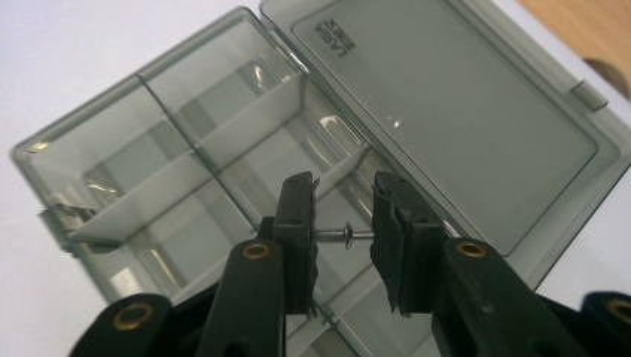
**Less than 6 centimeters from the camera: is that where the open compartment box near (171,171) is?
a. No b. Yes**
a

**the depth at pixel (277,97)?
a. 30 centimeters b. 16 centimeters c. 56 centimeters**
b

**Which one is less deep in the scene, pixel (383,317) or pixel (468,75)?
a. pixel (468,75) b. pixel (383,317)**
b

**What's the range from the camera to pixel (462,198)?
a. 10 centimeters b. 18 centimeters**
b

